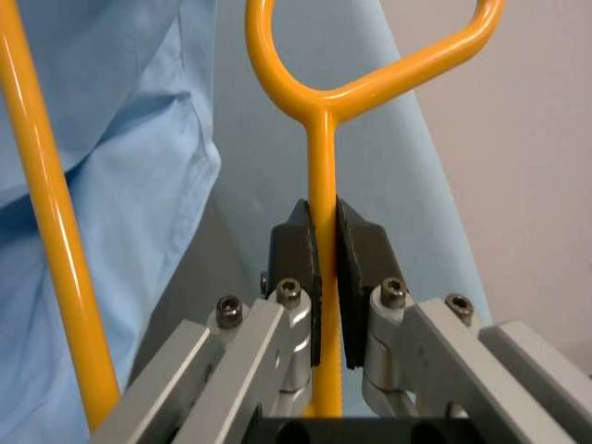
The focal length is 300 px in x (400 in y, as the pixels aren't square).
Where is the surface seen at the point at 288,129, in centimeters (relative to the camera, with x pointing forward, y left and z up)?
(51.3, 1.0, 11.9)

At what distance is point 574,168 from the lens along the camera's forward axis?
0.522m

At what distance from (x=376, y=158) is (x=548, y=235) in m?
0.353

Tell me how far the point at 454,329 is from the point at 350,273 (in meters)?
0.038

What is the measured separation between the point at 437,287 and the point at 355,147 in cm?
21.5

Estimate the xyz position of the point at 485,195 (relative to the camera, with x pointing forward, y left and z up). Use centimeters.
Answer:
(57.6, -36.5, 4.0)

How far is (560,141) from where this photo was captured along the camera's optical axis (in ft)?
1.713

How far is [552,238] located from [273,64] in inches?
25.59

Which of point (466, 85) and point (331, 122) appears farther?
point (466, 85)

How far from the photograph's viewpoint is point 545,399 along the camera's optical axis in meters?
0.061

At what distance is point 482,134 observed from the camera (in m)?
0.560

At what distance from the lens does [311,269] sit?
98 millimetres

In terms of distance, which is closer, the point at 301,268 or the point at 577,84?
the point at 301,268

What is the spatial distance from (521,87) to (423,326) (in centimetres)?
61.8

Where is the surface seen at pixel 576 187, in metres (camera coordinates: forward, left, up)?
(0.526, -0.493, 0.047)

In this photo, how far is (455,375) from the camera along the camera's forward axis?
2.45 inches

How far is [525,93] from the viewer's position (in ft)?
1.730

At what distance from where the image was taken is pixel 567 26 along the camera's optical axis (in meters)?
0.489

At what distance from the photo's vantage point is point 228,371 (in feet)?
0.208

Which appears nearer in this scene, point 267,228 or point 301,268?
point 301,268

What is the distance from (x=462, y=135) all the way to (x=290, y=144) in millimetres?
330
